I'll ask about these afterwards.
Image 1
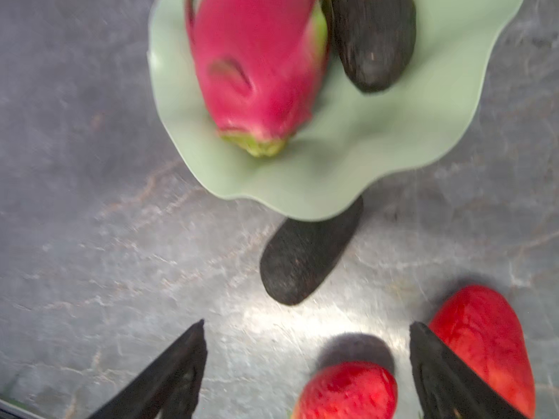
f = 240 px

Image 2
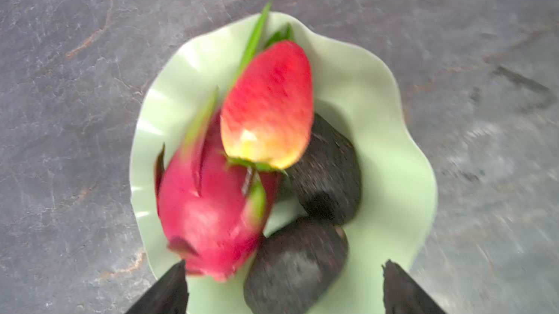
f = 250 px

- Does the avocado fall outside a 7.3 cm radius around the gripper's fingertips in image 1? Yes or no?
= yes
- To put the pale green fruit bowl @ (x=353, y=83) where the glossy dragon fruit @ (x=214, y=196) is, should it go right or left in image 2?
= left
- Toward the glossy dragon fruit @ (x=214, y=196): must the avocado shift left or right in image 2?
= left
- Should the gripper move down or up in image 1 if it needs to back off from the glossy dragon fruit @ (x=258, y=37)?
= down
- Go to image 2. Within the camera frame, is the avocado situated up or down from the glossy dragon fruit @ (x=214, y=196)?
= down
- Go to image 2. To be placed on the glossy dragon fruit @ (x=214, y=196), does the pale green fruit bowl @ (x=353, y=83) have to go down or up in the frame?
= down
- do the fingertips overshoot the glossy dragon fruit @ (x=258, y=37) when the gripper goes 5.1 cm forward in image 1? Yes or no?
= no
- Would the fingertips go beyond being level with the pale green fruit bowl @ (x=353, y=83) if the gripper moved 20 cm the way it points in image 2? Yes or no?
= yes
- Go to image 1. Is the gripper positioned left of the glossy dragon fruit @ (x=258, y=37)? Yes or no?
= no
